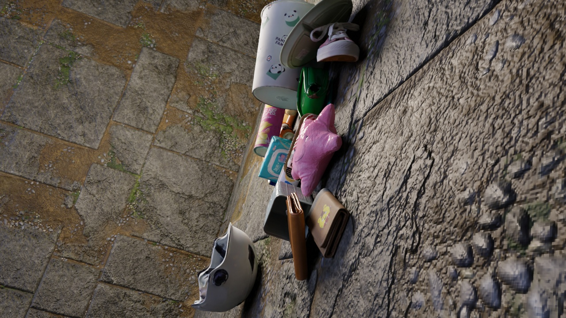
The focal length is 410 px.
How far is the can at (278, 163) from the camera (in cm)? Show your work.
Edge pixels: (274, 136), (274, 185)
Physical span ≈ 14.7 cm
Span in the image = 185 - 136 = 49 px
Depth = focal length · physical span / span in the image = 410 · 14.7 / 49 = 123.0 cm
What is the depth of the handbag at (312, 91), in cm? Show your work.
Edge pixels: (310, 66), (301, 116)
Physical span ≈ 12.6 cm
Span in the image = √((310 - 301)² + (116 - 66)²) = 51 px
Depth = focal length · physical span / span in the image = 410 · 12.6 / 51 = 101.3 cm
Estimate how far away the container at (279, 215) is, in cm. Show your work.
Edge pixels: (297, 187), (278, 238)
Physical span ≈ 11.6 cm
Span in the image = √((297 - 278)² + (238 - 187)²) = 54 px
Depth = focal length · physical span / span in the image = 410 · 11.6 / 54 = 88.1 cm
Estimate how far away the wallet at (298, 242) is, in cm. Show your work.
Edge pixels: (293, 192), (301, 280)
Physical span ≈ 16.4 cm
Span in the image = √((301 - 293)² + (280 - 192)²) = 88 px
Depth = focal length · physical span / span in the image = 410 · 16.4 / 88 = 76.4 cm
